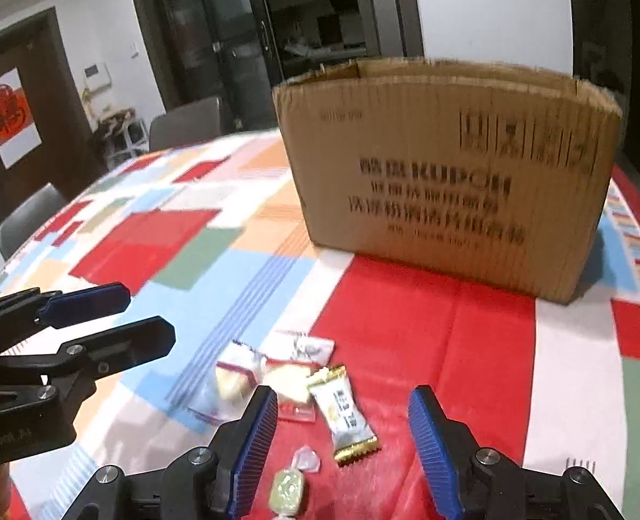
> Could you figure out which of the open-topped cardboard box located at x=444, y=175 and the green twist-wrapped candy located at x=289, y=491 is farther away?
the open-topped cardboard box
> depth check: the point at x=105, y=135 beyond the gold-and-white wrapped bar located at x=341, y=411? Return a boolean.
true
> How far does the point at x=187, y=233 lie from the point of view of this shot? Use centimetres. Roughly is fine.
about 41 cm
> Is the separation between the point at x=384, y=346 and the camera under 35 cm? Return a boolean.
true
